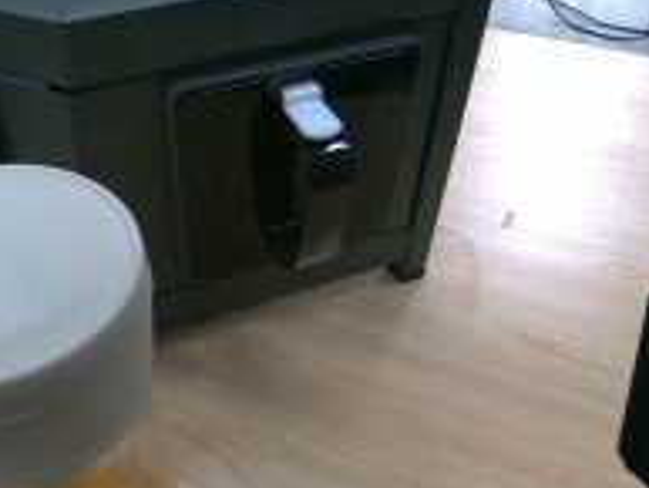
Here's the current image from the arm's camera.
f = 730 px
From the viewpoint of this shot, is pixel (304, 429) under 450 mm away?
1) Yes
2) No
1) Yes

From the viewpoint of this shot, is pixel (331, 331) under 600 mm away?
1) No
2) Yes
2) Yes

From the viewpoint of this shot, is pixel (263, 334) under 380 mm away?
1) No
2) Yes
2) Yes

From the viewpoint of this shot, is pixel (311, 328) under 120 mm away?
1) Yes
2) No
2) No

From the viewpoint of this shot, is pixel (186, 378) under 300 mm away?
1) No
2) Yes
2) Yes

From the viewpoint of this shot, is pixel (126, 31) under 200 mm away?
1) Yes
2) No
1) Yes

